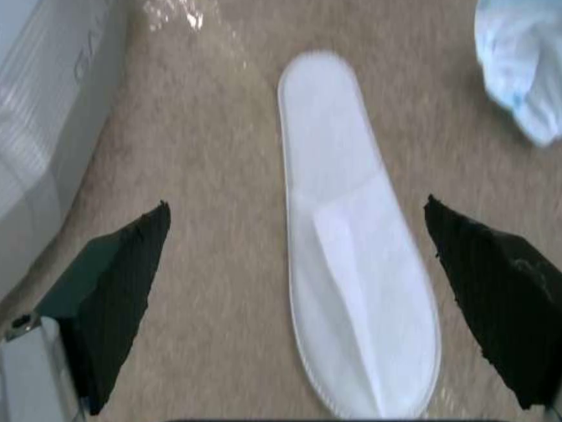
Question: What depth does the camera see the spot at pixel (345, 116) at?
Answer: The depth is 0.310 meters.

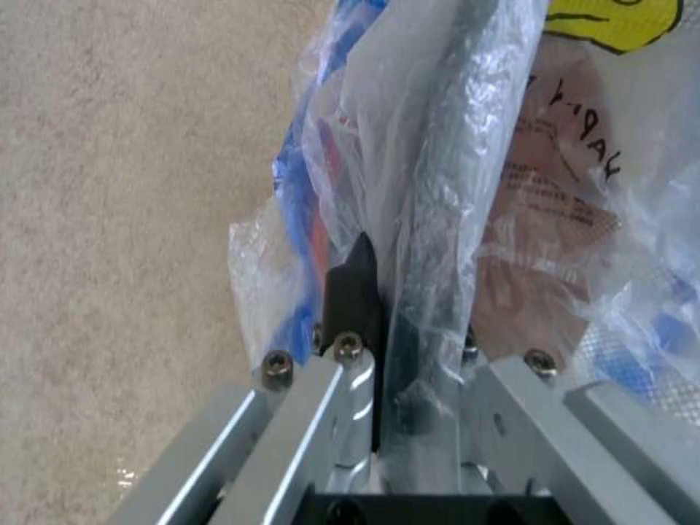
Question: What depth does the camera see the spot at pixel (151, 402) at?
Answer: The depth is 0.389 meters.

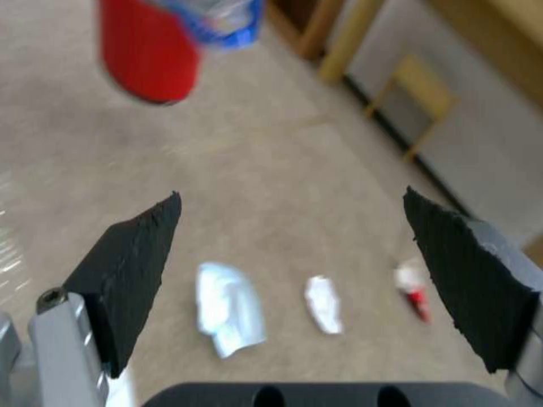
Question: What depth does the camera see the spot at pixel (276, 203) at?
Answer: The depth is 0.757 meters.

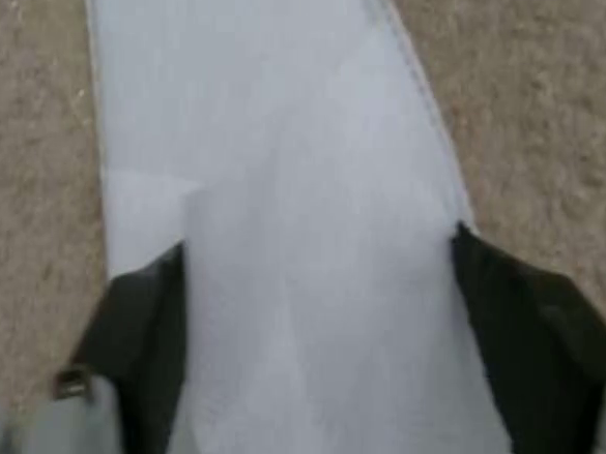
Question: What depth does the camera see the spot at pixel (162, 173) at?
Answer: The depth is 0.153 meters.

